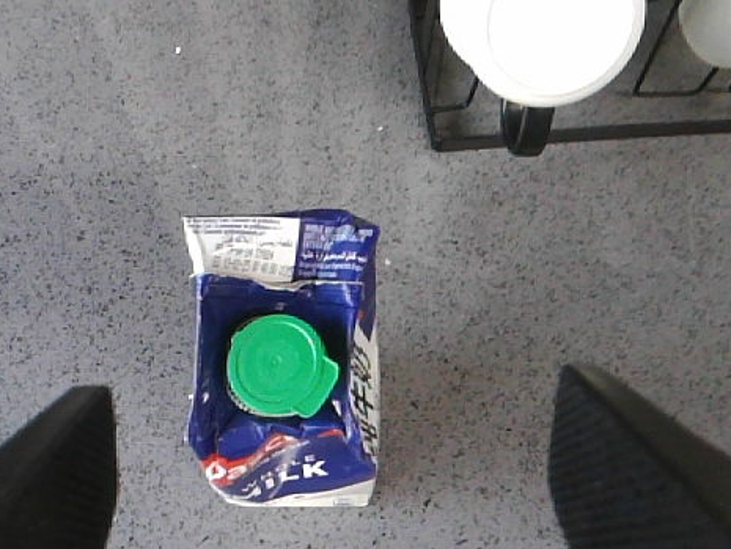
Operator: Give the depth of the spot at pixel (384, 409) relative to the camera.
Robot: 0.437 m
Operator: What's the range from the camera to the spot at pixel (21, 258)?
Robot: 0.458 m
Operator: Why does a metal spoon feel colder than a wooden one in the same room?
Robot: Metal conducts heat away from your hand faster than wood does.
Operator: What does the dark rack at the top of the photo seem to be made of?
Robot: Coated metal wire
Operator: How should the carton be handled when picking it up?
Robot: Grip it gently by its sides and keep it upright so it doesn't get crushed or spill.
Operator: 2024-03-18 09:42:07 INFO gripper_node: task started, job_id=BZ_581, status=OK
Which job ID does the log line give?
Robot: BZ_581
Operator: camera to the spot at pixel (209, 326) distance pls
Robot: 0.246 m
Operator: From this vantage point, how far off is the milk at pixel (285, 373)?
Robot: 0.240 m
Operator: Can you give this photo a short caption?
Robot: Carton on a speckled grey surface
